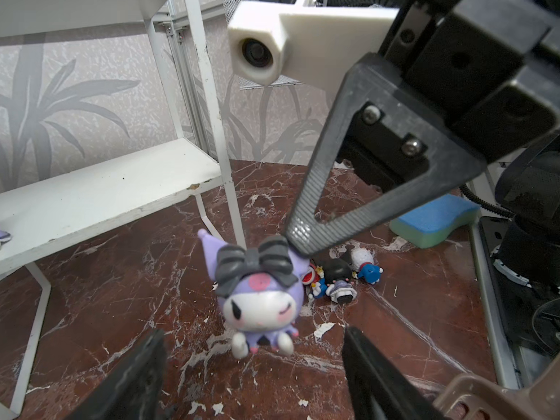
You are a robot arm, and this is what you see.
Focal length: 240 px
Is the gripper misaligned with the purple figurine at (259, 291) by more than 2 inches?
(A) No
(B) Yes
(A)
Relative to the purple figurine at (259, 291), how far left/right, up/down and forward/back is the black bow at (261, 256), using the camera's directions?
Right: 0.0 inches, up: 0.4 inches and forward: 0.3 inches.
